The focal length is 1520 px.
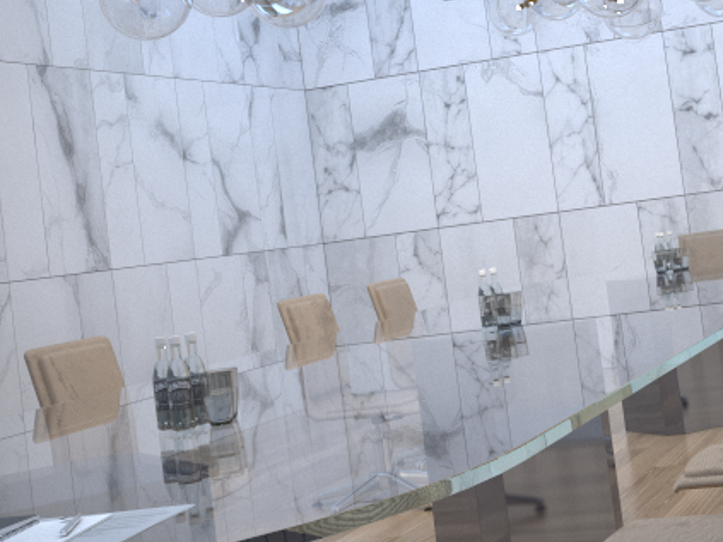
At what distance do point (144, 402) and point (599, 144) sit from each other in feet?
24.5

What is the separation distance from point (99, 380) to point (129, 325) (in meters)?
4.19

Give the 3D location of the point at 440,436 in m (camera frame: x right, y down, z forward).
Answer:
(0.15, 0.30, 2.80)

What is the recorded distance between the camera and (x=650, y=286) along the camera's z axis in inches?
272

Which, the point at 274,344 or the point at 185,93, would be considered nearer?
the point at 185,93

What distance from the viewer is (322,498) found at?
2315mm

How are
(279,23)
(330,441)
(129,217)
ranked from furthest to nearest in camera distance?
(129,217) > (279,23) > (330,441)

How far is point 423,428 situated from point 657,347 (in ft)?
3.71

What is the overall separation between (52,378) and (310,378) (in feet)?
4.17

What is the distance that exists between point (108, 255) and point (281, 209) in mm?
2368

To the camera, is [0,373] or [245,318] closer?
[0,373]

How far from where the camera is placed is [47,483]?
2.99 metres

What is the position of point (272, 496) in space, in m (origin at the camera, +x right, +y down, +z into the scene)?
(-0.13, 0.34, 2.41)

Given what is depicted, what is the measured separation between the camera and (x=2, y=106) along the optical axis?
8867 millimetres

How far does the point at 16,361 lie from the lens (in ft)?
28.8

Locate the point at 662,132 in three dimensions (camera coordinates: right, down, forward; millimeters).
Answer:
(2254, -1031, 11213)

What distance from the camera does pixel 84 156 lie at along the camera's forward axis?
9539mm

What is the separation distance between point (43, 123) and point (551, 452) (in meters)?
4.82

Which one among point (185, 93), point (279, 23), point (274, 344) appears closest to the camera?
point (279, 23)

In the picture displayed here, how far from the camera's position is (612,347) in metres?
4.07

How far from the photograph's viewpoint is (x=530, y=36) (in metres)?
11.6

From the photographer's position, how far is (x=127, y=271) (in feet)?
32.3

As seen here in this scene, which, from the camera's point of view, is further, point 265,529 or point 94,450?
point 94,450
